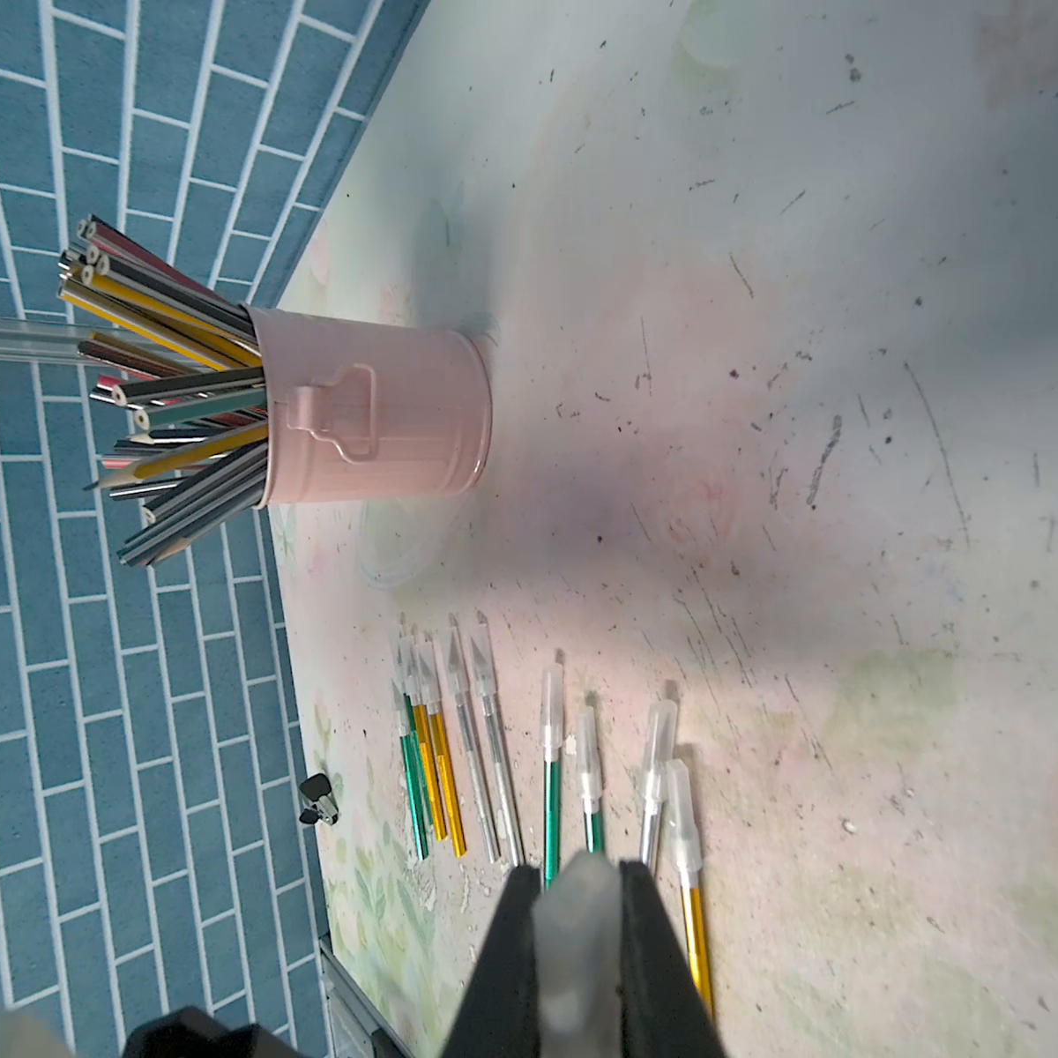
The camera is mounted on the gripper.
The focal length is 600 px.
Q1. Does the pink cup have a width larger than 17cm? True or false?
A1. false

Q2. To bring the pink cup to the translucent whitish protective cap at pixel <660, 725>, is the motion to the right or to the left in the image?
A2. right

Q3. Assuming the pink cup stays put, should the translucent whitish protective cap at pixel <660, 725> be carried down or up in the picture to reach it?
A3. up

